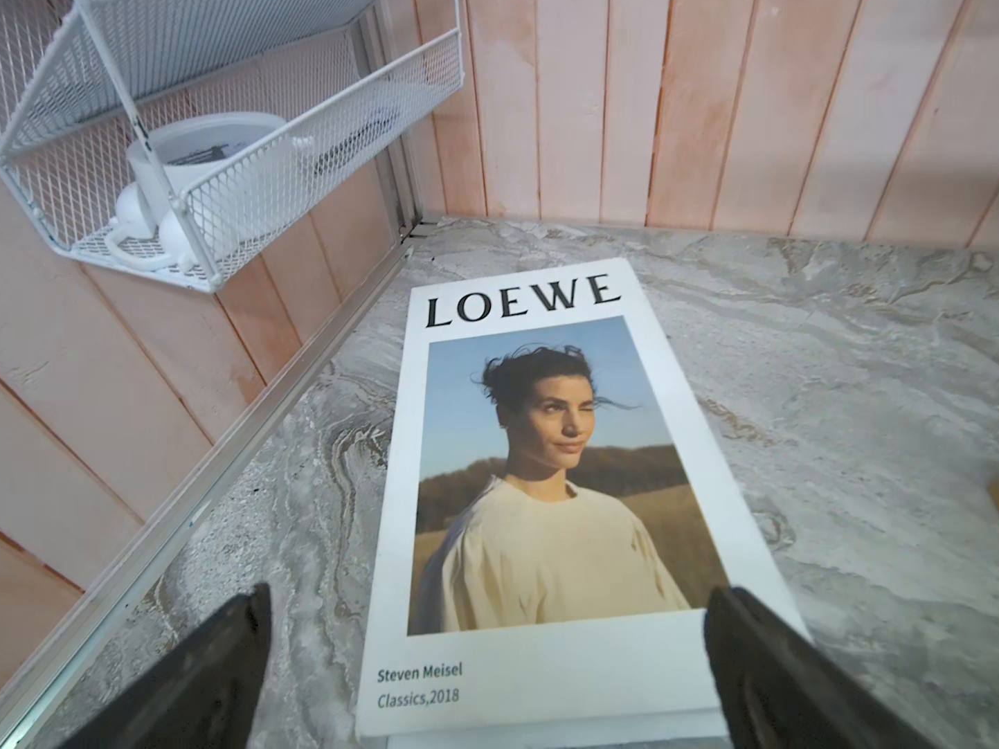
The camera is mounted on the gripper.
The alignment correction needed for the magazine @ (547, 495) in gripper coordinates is 0.03 metres to the right and 0.07 metres down.
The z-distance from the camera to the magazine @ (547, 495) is 0.22 metres.
